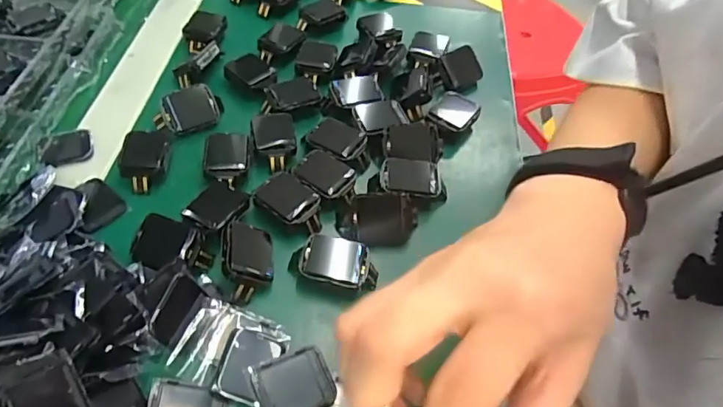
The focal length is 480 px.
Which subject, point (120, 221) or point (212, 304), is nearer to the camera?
point (212, 304)

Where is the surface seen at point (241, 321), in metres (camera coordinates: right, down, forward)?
(-0.069, 0.067, 0.266)

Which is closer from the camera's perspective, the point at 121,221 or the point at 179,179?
the point at 121,221

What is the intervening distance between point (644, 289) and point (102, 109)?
391 millimetres

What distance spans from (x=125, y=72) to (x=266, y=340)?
276mm

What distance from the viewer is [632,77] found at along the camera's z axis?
1.031 ft

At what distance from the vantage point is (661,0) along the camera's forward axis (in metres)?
0.290

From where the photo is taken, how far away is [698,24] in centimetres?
26.8

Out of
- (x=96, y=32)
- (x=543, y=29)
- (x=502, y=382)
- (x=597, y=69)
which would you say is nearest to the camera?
(x=502, y=382)

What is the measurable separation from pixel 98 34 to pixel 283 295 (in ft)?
1.021

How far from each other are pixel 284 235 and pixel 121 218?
0.110 metres

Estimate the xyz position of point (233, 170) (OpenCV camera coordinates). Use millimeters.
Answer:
(-89, -22, 327)

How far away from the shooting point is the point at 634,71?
12.36 inches

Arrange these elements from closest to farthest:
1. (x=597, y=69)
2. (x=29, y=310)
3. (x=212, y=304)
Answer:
(x=29, y=310)
(x=212, y=304)
(x=597, y=69)

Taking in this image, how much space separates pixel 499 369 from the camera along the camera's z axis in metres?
0.157

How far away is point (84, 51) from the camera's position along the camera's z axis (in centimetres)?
39.8

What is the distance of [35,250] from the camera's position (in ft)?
0.799

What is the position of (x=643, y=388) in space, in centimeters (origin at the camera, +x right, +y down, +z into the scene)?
(15.7, 10.5, 28.9)

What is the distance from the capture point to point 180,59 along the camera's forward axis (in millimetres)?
415

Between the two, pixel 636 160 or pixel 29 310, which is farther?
pixel 636 160

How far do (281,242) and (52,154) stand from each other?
18.1cm

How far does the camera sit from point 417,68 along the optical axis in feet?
1.405

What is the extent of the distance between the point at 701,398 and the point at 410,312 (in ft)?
0.556
